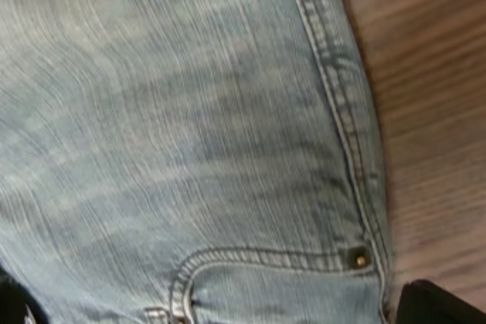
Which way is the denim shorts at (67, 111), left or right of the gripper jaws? left
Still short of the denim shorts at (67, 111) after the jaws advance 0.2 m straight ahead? no
